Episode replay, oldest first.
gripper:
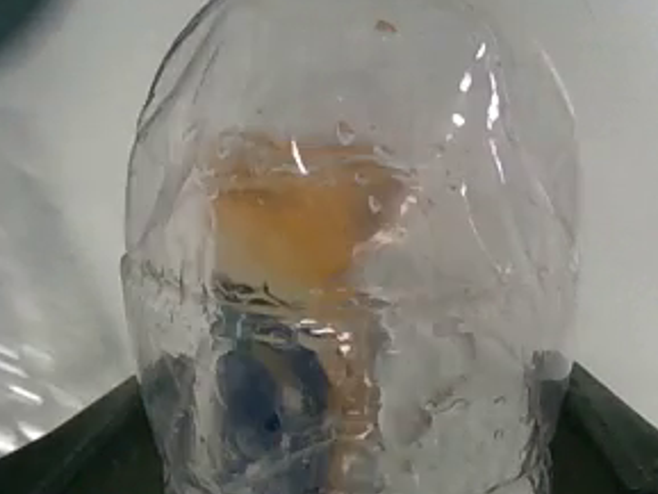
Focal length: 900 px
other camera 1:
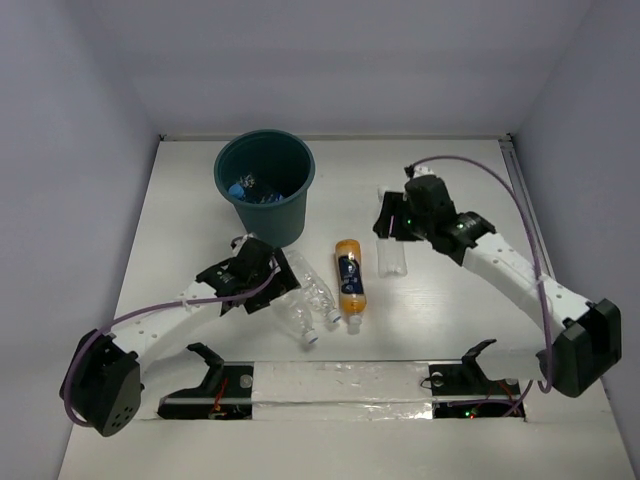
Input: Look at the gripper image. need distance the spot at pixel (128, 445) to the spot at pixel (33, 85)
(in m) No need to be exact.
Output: approx. 0.29 metres
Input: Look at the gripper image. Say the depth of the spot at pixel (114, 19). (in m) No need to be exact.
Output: approx. 0.35 metres
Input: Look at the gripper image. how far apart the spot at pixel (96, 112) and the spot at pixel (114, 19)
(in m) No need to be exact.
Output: approx. 0.04 metres
